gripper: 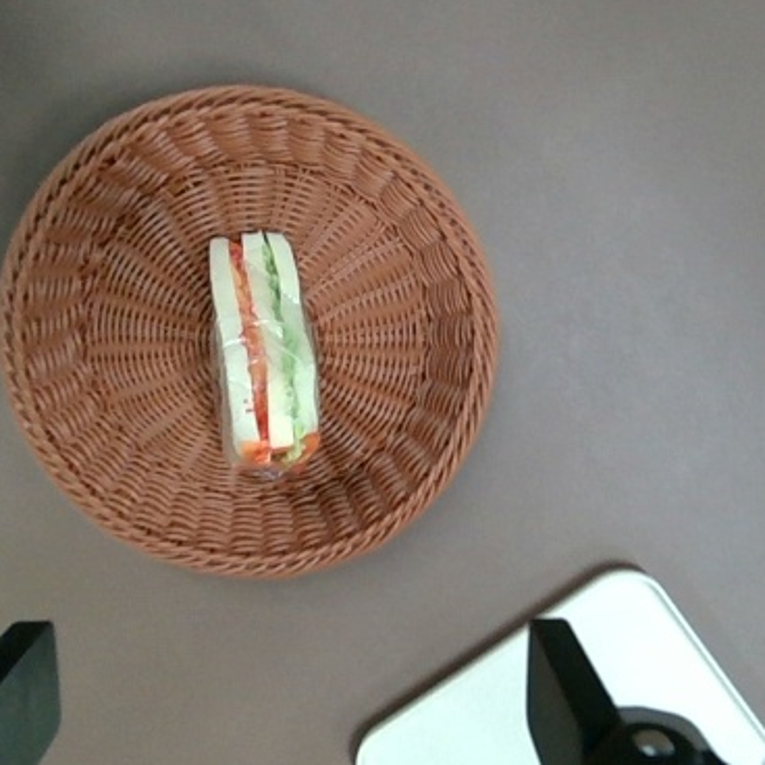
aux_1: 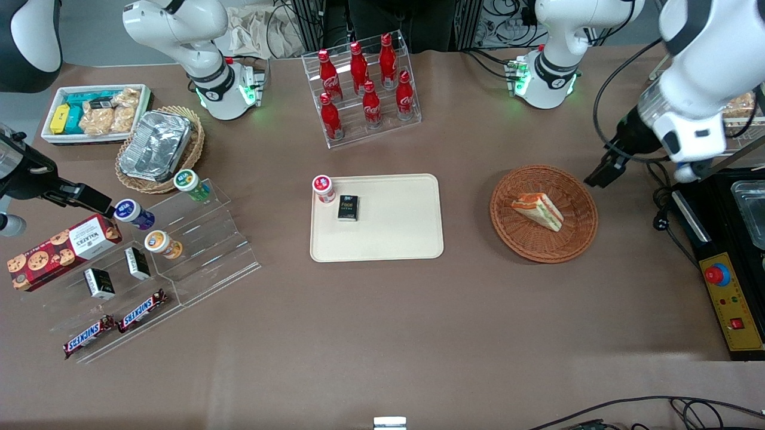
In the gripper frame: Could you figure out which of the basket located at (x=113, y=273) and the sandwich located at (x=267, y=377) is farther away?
basket
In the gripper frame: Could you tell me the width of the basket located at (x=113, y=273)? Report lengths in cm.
28.9
